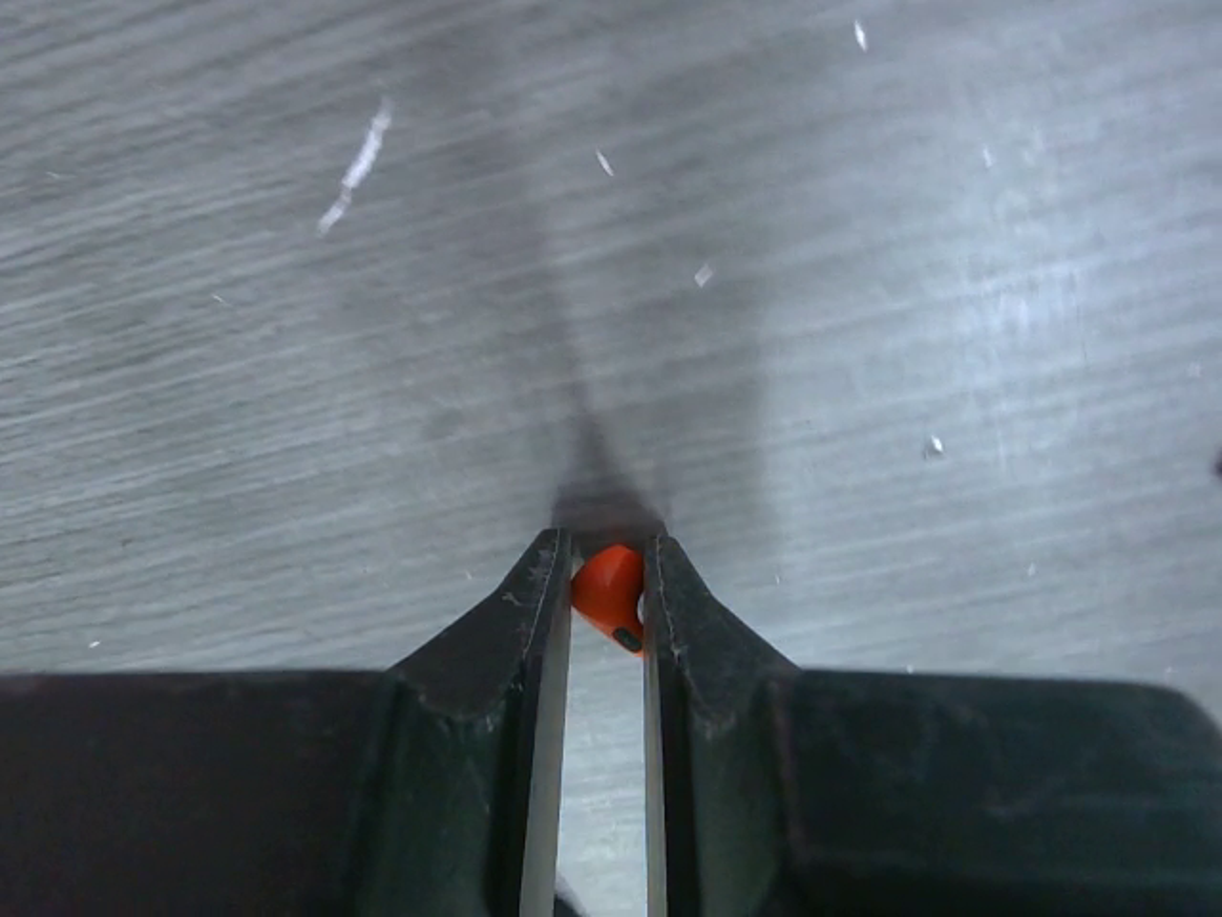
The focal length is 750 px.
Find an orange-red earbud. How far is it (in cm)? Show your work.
Position in the image: (611, 591)
Edge pixels: (607, 547), (607, 637)
Span in pixels = 637 - 547 = 90 px
Actual span ≈ 1.7 cm
Distance = focal length * actual span / span in pixels = 750 * 1.7 / 90 = 14.2 cm
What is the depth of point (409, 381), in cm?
13.9
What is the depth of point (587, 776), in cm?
17.9
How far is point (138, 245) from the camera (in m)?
0.131
